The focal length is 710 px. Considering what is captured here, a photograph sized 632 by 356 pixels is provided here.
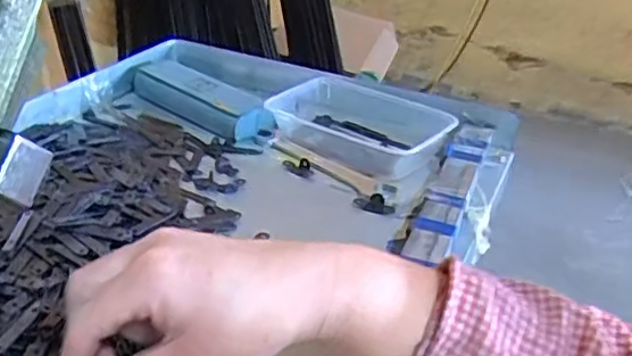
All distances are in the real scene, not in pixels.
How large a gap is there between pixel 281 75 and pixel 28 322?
45.9cm

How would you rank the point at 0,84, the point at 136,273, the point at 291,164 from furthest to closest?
the point at 291,164 > the point at 136,273 > the point at 0,84

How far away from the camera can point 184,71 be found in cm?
77.3

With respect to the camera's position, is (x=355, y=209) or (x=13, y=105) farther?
(x=355, y=209)

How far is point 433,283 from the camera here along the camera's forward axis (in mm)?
343

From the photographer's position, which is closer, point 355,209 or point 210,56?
point 355,209

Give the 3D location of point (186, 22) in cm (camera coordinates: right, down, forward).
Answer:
(-32.3, -39.1, 175.6)

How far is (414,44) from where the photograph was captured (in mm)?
2871

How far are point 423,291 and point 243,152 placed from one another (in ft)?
1.161

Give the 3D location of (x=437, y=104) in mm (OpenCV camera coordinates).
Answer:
(116, -71, 696)

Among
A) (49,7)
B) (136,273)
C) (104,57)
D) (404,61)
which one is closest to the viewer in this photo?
(136,273)

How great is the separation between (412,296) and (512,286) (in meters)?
0.062

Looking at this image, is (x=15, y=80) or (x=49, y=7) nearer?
(x=15, y=80)

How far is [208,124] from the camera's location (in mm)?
688

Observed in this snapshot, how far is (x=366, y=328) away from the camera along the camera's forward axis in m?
0.325

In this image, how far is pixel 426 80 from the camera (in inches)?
115.64

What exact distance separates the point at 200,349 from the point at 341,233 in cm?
26.1

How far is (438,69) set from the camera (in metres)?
2.857

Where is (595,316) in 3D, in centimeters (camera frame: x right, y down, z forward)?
(13.4, 6.7, 35.9)

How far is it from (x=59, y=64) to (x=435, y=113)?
3.825 feet

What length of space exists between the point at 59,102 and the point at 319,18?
1.425m

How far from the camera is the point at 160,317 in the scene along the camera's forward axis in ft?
1.026

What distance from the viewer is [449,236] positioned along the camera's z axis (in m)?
0.533
